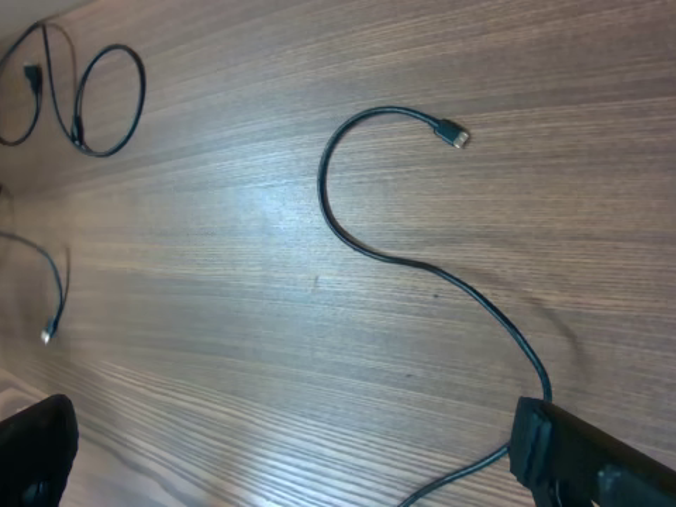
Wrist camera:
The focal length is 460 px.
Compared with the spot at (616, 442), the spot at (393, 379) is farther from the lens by 327 mm.
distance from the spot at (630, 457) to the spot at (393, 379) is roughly 341 mm
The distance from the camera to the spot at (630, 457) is 72 mm.
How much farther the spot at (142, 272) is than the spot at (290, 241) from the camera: 95 mm.
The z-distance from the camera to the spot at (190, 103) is 526 mm.
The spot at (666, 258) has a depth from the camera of 323 mm.
